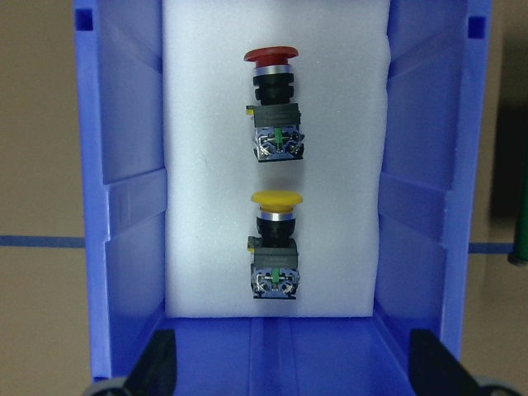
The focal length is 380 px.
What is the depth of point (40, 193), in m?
0.33
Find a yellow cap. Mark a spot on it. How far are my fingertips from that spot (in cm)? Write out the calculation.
Where the fingertips would meet: pixel (295, 336), depth ≈ 16.0 cm
Yellow cap: pixel (275, 201), depth ≈ 27.6 cm
Forward = object depth - fingertip depth = 27.6 - 16.0 = 11.6 cm
Right of the fingertips ≈ -0.5 cm
Down from the fingertips ≈ -5.6 cm
Distance = sqrt(forward^2 + right^2 + down^2) = sqrt(11.6^2 + (-0.5)^2 + (-5.6)^2) = 12.9 cm
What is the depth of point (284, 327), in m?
0.31
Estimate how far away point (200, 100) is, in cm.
29.2
